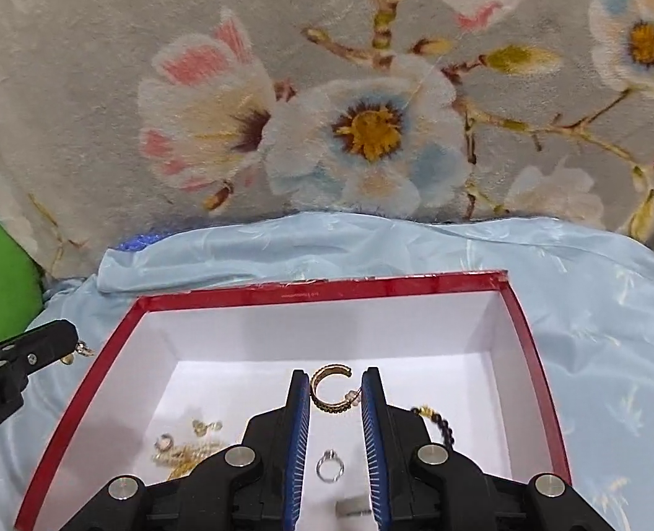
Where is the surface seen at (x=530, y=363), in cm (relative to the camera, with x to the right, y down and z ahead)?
(12.7, 6.0, 21.0)

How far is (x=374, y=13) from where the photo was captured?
27.7 centimetres

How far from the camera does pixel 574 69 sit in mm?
273

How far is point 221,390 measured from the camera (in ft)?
1.116

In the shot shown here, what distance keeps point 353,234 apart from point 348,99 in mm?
142

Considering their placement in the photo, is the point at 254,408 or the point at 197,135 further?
the point at 197,135

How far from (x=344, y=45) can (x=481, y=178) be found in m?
0.205

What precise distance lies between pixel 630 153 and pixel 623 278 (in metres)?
0.139

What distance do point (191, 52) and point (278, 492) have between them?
0.372 metres

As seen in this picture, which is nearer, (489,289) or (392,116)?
(489,289)

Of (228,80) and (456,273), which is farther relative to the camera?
(228,80)

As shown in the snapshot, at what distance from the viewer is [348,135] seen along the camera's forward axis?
0.373 metres

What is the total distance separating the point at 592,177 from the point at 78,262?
2.380ft

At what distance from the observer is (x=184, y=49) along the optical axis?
310 millimetres

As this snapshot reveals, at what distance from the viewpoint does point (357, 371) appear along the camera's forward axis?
33.1 cm

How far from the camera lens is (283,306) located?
0.316 metres

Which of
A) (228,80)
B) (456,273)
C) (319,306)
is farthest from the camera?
(228,80)

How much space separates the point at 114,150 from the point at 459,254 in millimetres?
408

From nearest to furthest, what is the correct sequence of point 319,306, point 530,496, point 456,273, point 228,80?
point 530,496
point 456,273
point 319,306
point 228,80

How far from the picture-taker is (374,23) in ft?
0.932

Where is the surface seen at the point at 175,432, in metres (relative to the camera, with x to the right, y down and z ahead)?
(-0.139, 0.149, 0.306)

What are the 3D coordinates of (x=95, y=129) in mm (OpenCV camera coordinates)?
(-274, -165, 376)

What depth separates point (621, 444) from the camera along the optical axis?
0.210m
